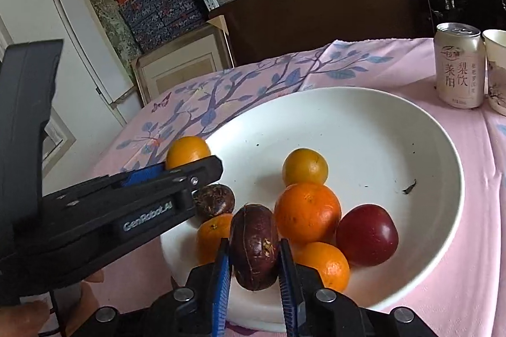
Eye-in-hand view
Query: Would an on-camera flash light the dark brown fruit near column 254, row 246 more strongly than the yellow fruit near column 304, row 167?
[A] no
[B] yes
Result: B
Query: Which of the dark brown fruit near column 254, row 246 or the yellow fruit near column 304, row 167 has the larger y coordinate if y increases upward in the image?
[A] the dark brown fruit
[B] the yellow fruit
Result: B
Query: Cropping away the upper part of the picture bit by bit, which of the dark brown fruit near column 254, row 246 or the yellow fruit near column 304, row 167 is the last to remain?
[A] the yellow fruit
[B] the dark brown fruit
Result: B
